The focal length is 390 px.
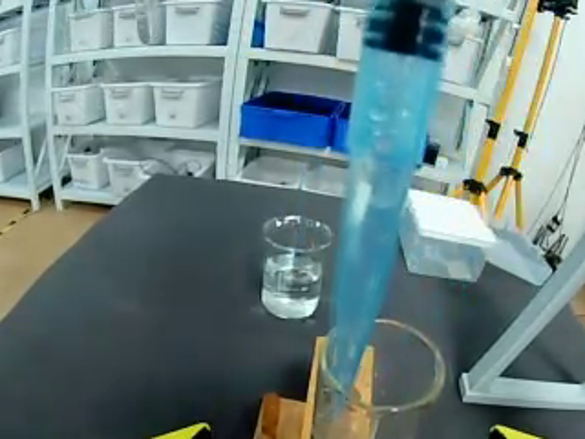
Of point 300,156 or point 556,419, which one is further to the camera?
point 300,156

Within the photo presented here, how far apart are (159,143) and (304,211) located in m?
1.84

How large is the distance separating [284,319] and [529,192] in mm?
2375

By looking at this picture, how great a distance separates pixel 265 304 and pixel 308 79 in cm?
201.7

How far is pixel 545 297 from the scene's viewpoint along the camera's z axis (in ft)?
0.78

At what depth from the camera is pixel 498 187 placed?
2075mm

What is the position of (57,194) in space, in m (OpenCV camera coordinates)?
(-1.511, -0.230, 2.154)

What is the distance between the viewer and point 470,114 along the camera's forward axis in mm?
1948

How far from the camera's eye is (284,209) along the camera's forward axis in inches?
23.44

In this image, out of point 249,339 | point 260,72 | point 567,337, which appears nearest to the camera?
point 249,339

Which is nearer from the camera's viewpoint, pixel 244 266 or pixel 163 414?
pixel 163 414

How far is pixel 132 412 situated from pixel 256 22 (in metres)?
1.77

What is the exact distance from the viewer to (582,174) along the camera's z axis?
6.680 ft

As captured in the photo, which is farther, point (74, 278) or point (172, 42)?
point (172, 42)

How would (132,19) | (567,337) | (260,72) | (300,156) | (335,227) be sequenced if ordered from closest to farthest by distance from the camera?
1. (567,337)
2. (335,227)
3. (132,19)
4. (260,72)
5. (300,156)

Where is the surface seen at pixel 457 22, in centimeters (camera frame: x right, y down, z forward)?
(58.8, -79.5, 126.3)

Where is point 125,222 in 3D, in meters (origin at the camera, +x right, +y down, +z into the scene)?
(-0.241, -0.005, 0.520)

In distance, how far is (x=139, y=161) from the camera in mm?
1914

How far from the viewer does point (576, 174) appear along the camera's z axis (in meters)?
2.05

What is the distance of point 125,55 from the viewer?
1721 mm

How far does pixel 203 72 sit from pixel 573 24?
2.22 meters

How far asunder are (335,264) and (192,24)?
1.65m

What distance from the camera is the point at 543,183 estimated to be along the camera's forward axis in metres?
2.12
